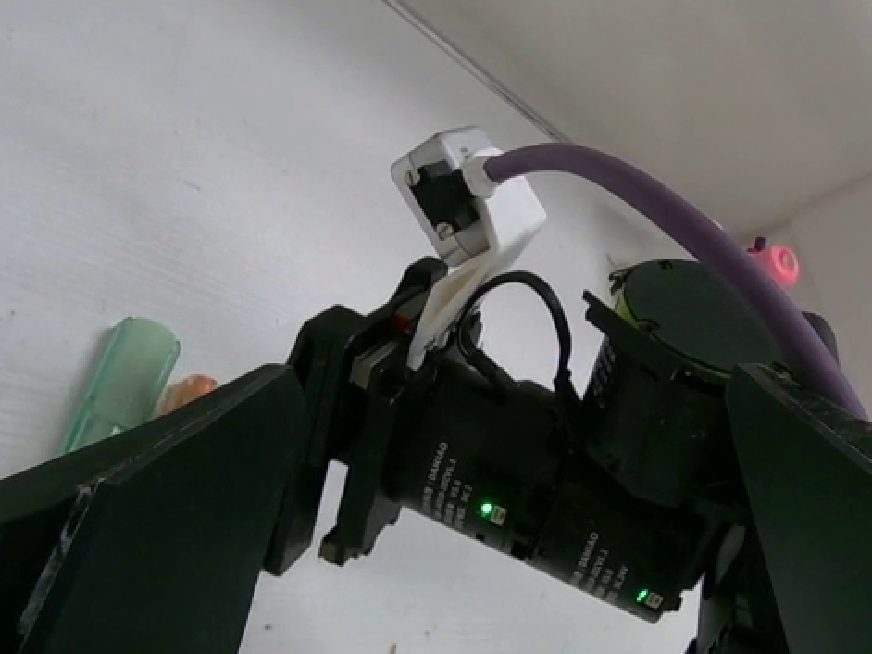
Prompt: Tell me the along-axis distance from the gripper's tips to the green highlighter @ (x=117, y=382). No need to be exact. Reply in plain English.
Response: Approximately 70 mm.

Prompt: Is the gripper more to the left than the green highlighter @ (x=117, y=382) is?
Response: No.

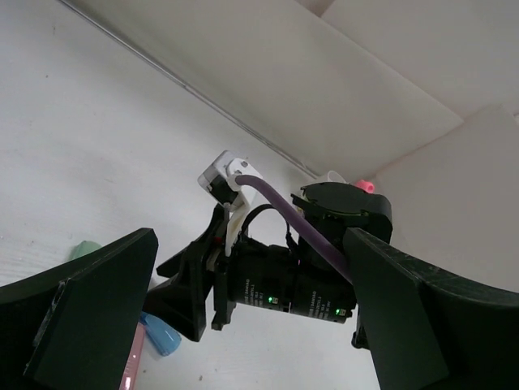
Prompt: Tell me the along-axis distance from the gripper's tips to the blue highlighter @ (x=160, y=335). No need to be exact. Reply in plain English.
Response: Approximately 15 mm.

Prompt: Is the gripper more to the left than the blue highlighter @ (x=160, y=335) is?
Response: No.

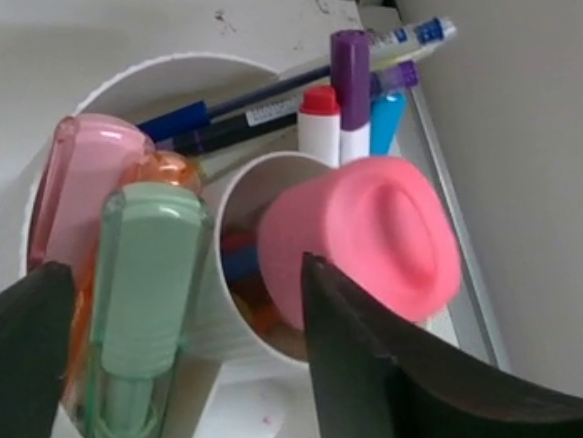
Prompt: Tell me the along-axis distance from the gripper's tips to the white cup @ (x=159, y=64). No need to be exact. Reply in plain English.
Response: Approximately 82 mm.

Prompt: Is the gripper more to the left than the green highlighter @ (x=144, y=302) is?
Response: No.

